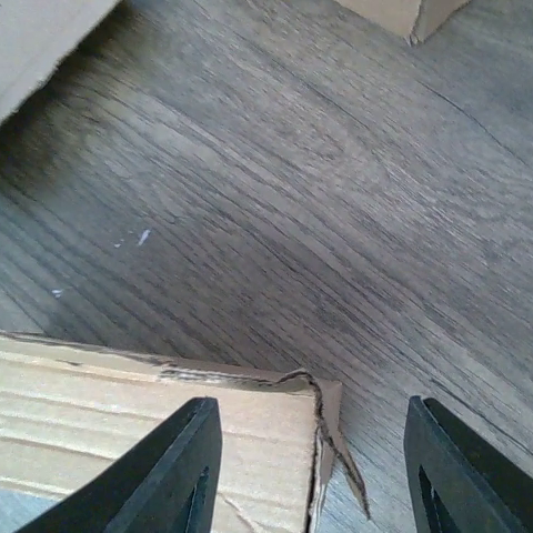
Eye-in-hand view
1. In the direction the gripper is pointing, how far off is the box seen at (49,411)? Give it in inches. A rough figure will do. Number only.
2
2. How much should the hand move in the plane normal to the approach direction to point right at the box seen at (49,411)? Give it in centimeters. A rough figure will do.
left 10 / down 4
